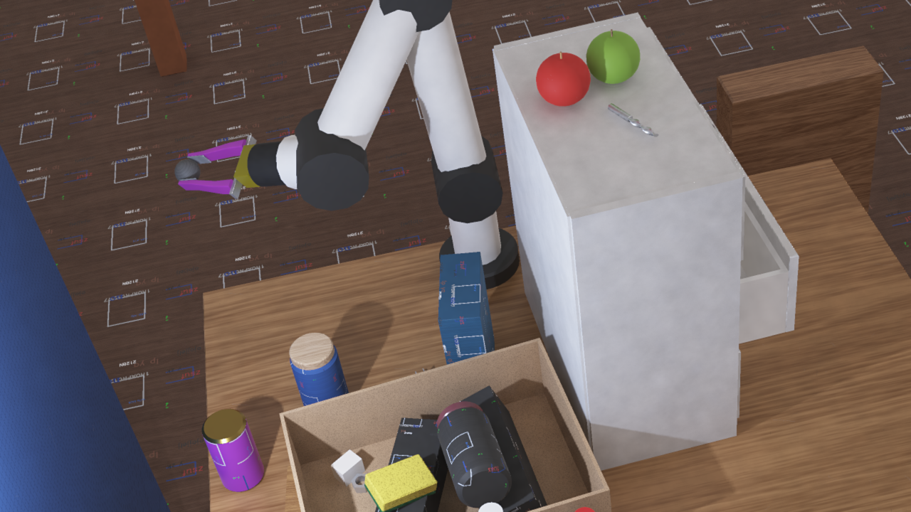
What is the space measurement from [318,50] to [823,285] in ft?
9.213

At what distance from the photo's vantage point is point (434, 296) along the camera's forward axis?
2.184 metres

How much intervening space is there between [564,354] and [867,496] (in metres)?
0.462

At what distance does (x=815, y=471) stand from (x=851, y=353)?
9.38 inches

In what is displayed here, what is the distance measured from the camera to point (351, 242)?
375.1cm

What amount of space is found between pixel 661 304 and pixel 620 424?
0.227 metres

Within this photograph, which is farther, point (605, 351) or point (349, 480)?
point (349, 480)

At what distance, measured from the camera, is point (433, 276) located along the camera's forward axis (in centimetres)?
222.0

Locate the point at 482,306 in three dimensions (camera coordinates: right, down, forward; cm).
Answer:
(4.1, 7.6, 191.5)

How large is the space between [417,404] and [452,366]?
85 mm

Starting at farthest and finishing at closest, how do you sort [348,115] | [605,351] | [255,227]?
[255,227] → [348,115] → [605,351]

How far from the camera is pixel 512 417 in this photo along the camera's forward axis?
195.6 centimetres

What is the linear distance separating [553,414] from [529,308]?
240 mm

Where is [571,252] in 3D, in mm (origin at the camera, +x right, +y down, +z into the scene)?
(143, -4, 1583)

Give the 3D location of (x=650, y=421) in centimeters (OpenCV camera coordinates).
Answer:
(27.7, 23.5, 181.6)

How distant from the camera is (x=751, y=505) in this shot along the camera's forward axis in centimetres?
178.6

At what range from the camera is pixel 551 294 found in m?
1.845

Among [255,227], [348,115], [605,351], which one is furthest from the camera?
[255,227]

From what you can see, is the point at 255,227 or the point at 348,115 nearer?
the point at 348,115

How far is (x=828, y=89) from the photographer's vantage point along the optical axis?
2.568 m

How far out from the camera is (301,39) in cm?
461.9

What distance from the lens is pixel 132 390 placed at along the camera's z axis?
3420mm

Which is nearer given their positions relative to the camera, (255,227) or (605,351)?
(605,351)
